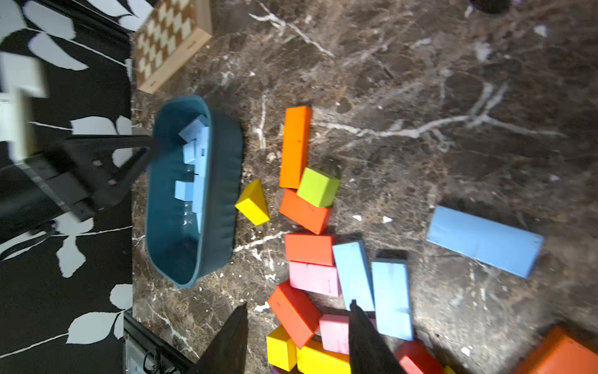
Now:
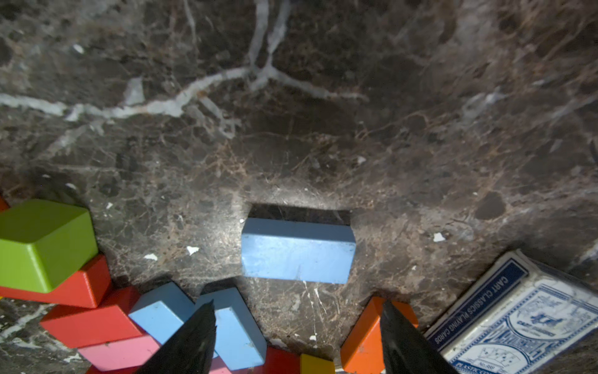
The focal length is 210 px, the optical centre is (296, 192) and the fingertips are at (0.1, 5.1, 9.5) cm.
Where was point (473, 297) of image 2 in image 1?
out of view
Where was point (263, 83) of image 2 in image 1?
[477, 123]
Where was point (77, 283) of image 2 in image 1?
[321, 213]
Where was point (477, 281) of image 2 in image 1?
out of view
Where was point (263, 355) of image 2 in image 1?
[412, 334]
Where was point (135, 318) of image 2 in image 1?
[335, 251]
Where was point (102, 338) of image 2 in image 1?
[307, 259]
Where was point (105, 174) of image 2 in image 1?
[359, 162]
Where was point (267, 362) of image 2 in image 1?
[412, 349]
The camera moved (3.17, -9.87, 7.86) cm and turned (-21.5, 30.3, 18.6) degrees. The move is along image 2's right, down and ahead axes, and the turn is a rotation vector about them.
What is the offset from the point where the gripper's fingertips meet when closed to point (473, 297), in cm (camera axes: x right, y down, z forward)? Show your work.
Match in image 1: out of view, so can't triangulate
Depth by eye: about 13.5 cm
Right of the camera: about 11.5 cm
Down from the camera: about 6.3 cm
From the fingertips = (right, down, depth) - fingertips = (11.5, 6.3, 13.5) - (0.1, 5.1, 9.5) = (11.4, 1.2, 4.0) cm
Would closing now pinch that exact spot? no
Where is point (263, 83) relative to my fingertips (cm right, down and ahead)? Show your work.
Match in image 1: (477, 123)
Lens distortion: small
Corrected for the turn = (477, 123) rotated by (21.5, -30.3, -18.6) degrees = (315, 10)
Shift in y = 10 - 83 = -73 px
Pixels from centre = 10 - 192 = -182 px
Depth = (focal length * move down - pixels from centre * move ahead) / shift = (210 * (-9.87) - (-182) * 7.86) / (-73) = (-2072.7 - (-1430.52)) / (-73) = -642.18 / (-73) = 8.8 cm
Right of the camera: about -1.4 cm
Down from the camera: about -4.3 cm
From the fingertips = (right, down, depth) - fingertips = (-1.4, -4.3, 8.8) - (0.1, 5.1, 9.5) = (-1.5, -9.4, -0.7) cm
Would closing now pinch that exact spot? no
